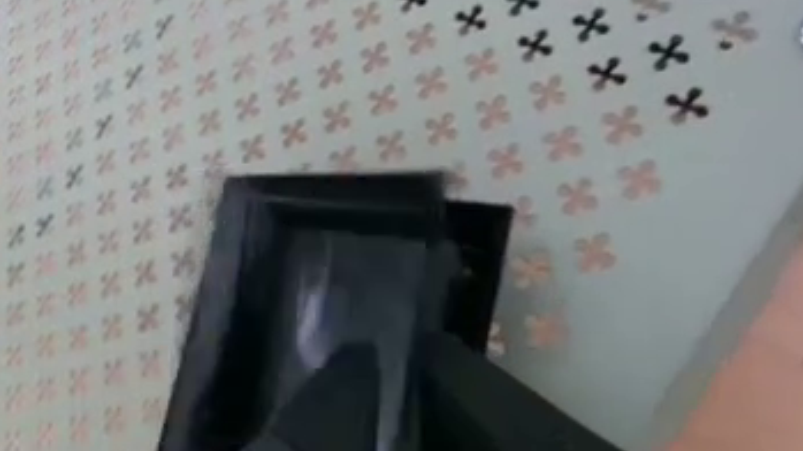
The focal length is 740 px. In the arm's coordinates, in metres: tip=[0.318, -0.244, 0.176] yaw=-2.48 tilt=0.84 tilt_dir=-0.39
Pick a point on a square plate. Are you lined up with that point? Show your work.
Square plate: at (316, 314)
Going straight down, the gripper lands at: (470, 390)
Gap right in the picture ≈ -0.015 m
Gap up in the picture ≈ 0.009 m
Picture right, in the arm's axes = (cos(yaw), sin(yaw)) = (cos(-2.48), sin(-2.48)) = (-0.789, -0.614)
Picture up, in the arm's axes = (-sin(yaw), cos(yaw)) = (0.614, -0.789)
Move = gap right × picture right + gap up × picture up = -0.015 × (-0.789, -0.614) + 0.009 × (0.614, -0.789) = (0.017, 0.002) m
Target = tip + move = (0.318, -0.244) + (0.017, 0.002) = (0.335, -0.242) m
Distance to move = √(0.017² + 0.002²) = 0.017 m
Lined up (within 0.02 m)? 0.017 < 0.02, so yes
